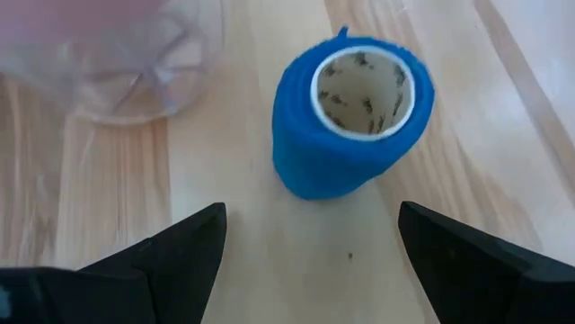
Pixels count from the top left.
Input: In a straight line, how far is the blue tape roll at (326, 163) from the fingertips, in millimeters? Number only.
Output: 31
